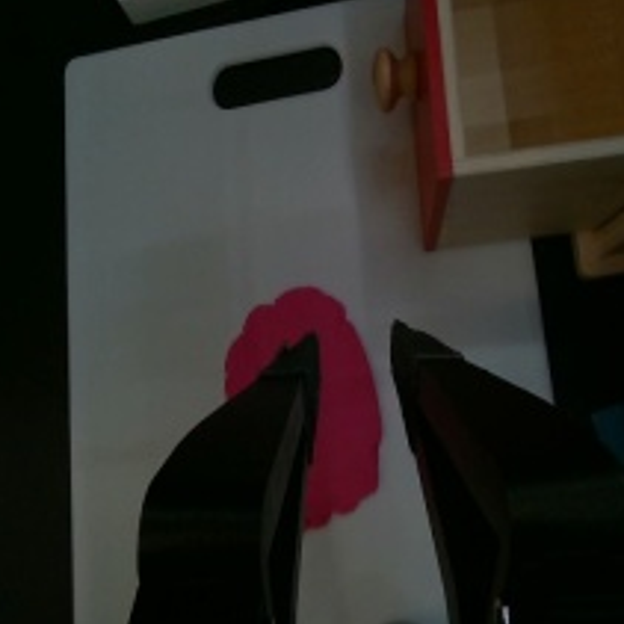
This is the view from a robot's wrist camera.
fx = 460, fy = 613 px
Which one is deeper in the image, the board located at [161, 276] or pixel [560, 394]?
The board located at [161, 276].

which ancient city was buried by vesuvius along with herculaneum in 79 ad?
pompeii

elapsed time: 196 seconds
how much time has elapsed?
196 seconds

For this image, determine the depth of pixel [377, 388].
272 mm.

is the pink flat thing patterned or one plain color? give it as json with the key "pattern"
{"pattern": "plain"}

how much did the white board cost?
can't tell from a photo

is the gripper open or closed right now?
the gripper is open, with a gap between its two fingertips.

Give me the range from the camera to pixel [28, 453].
297 mm.

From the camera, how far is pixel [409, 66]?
230 mm.

